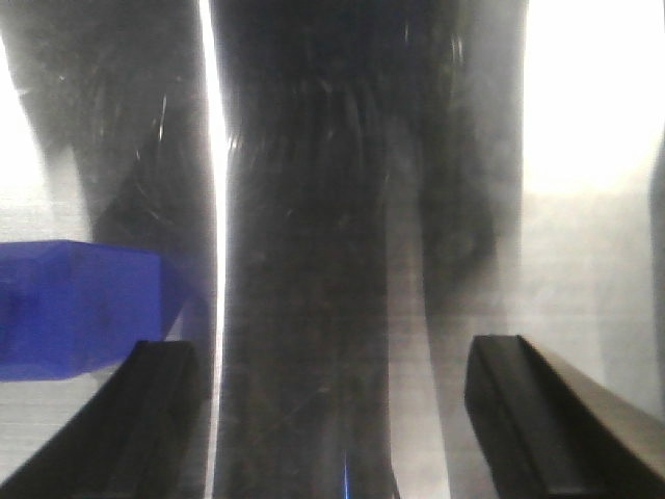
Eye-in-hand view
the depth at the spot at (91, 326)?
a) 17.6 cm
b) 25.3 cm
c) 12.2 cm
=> a
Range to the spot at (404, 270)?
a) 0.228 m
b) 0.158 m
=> a
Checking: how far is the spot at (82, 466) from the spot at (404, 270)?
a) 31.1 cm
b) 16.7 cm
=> b
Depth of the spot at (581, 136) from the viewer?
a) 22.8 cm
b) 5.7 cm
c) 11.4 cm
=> a
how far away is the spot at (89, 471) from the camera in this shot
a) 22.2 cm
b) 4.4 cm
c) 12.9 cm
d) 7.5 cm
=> d
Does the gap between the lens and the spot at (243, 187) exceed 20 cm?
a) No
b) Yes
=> b
